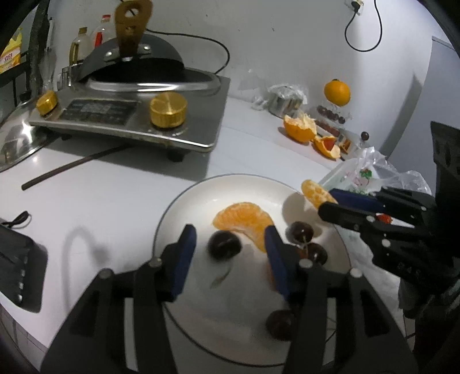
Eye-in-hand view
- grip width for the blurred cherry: 2.8 centimeters
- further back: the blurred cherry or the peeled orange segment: the peeled orange segment
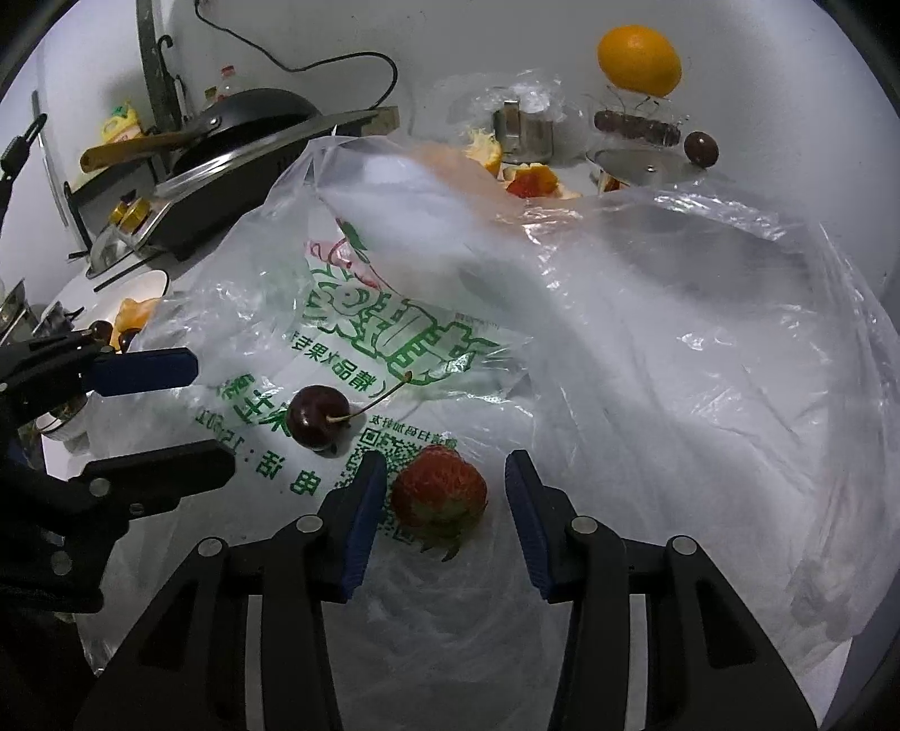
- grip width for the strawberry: 3.0 centimeters
